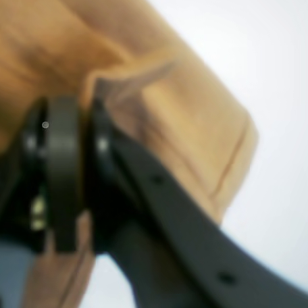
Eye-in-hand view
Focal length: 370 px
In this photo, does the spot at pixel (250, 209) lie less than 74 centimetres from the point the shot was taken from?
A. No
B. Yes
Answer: B
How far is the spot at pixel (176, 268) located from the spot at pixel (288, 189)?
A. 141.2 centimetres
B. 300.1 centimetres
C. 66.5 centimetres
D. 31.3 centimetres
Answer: D
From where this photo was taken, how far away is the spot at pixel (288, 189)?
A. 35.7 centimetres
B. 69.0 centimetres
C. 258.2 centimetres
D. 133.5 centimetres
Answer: A
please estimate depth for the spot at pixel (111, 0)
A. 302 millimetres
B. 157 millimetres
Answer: B
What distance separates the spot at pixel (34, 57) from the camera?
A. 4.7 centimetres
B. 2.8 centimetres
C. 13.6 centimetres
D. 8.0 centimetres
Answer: C
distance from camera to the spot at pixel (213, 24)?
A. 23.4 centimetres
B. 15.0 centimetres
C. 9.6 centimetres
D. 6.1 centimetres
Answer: A
